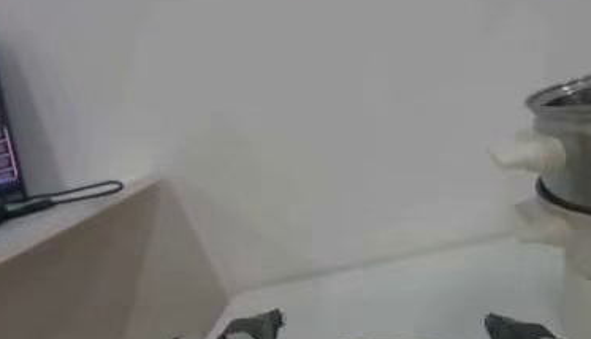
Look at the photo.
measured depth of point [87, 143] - 32.2in
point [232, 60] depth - 29.5in
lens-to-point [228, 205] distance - 31.1in
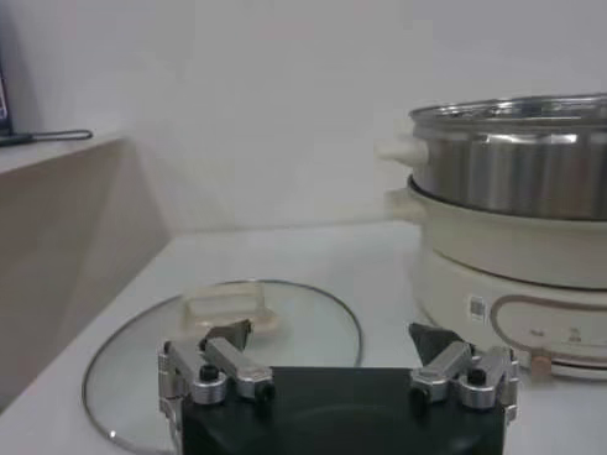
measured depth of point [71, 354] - 18.6in
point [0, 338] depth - 36.3in
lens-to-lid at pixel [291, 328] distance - 18.6in
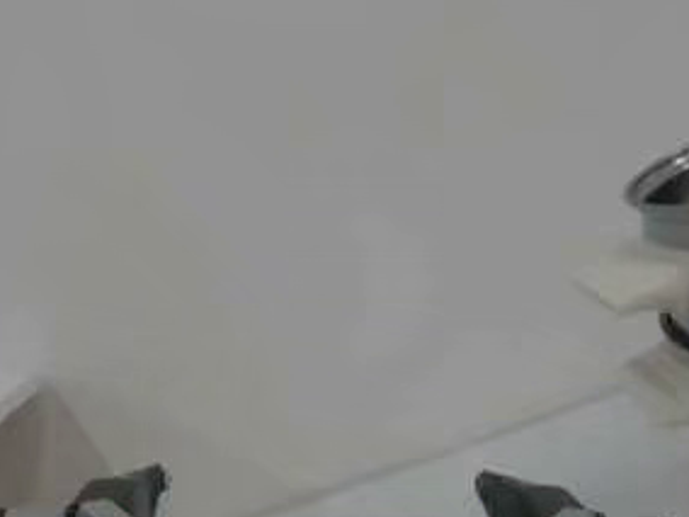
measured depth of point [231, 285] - 28.5in
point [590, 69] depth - 27.3in
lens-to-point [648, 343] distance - 28.6in
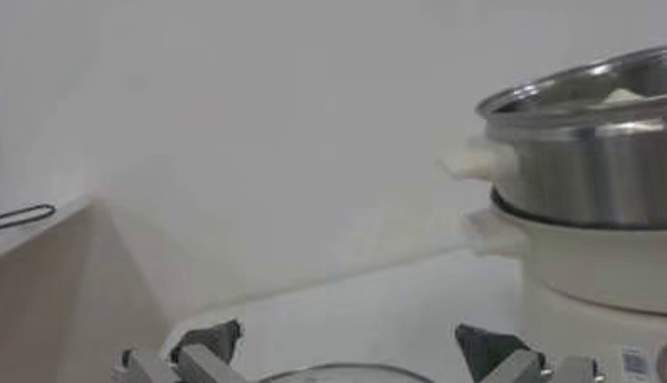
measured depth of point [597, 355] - 14.5in
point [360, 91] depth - 28.5in
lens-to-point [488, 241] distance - 16.5in
